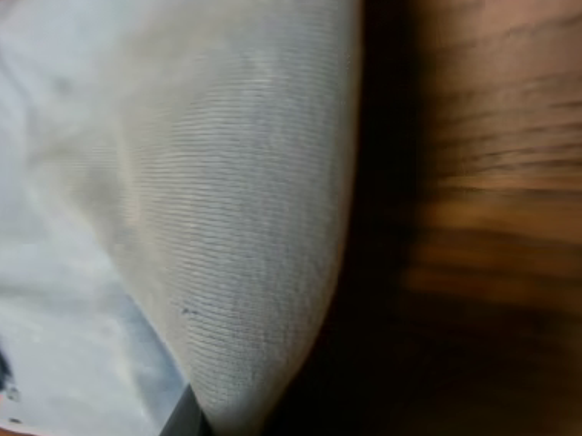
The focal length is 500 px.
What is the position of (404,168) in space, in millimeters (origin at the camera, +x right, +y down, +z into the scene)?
(28, -12, 127)

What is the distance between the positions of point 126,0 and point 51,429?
0.759 feet

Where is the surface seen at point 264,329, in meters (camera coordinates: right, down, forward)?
(-0.006, 0.023, 0.105)

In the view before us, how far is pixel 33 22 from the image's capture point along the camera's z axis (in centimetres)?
16.9

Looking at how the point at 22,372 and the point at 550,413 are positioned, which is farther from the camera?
the point at 22,372

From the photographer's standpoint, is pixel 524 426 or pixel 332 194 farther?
pixel 524 426

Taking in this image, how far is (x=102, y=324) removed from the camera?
0.681 feet

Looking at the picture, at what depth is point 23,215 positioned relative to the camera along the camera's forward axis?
211 millimetres

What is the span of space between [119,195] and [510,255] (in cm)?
12.5

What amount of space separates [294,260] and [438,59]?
55 mm

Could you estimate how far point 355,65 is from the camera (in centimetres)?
11.3

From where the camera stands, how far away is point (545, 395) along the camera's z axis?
0.422 feet

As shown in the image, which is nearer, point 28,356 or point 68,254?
point 68,254

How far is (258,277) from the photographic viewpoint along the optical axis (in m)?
0.108

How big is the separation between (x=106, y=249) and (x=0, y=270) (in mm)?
91

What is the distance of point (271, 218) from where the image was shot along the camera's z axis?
11.0cm

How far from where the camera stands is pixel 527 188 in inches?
4.54

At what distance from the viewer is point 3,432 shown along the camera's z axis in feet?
1.082

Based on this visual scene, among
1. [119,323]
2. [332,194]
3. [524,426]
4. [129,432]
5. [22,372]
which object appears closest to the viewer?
[332,194]

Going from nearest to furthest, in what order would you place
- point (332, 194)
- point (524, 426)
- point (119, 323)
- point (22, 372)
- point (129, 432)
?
point (332, 194)
point (524, 426)
point (119, 323)
point (129, 432)
point (22, 372)

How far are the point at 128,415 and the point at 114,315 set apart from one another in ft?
0.176

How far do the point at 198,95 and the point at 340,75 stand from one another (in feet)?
0.120

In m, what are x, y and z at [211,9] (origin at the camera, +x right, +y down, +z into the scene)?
(-0.021, -0.054, 0.128)
